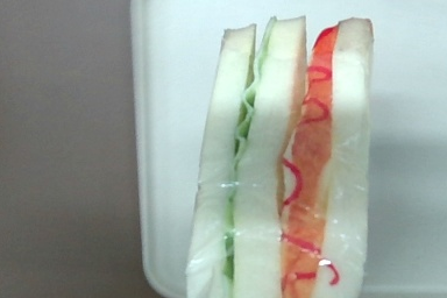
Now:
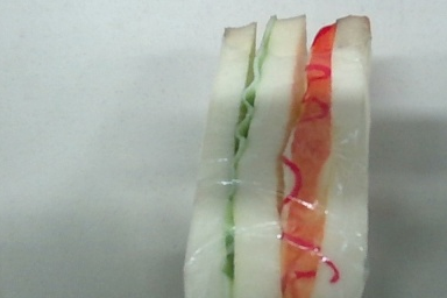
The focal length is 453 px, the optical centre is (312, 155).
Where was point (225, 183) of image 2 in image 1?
moved
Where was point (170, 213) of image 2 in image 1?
hidden
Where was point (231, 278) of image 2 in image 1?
moved
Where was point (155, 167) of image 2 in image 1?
hidden
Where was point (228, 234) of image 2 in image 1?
moved
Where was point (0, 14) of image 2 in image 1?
[191, 20]
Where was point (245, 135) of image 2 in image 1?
moved
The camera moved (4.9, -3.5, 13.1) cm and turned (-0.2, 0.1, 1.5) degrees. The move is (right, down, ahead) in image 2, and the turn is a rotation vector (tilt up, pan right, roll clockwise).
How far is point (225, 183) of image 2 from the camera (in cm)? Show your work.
Same point in image 1: it moved, so can't triangulate
Depth ≈ 12.5 cm
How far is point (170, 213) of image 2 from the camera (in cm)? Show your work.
Same point in image 1: hidden, so can't triangulate
Depth ≈ 23.2 cm
